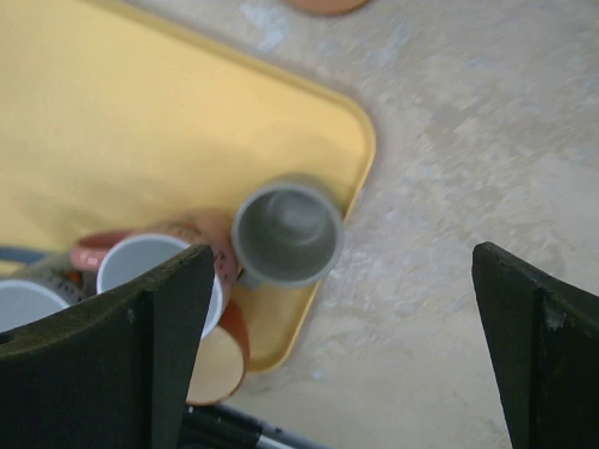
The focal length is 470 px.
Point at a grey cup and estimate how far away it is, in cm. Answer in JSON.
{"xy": [288, 223], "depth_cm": 32.8}
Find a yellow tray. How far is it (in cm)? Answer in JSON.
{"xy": [105, 116], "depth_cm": 31.4}
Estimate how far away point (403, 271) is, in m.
0.346
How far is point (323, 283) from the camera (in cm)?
35.0
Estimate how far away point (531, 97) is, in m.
0.309
